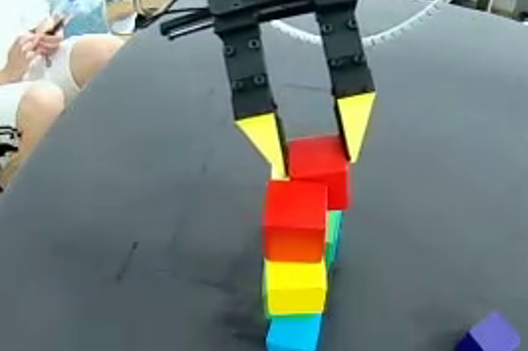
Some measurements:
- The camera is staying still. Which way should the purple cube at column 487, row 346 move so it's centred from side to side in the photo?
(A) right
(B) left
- (B)
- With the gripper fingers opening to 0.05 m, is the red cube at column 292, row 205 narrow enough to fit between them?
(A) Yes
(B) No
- (A)
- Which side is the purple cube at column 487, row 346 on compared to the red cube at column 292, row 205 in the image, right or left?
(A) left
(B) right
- (B)
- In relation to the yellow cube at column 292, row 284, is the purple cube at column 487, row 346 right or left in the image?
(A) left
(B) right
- (B)
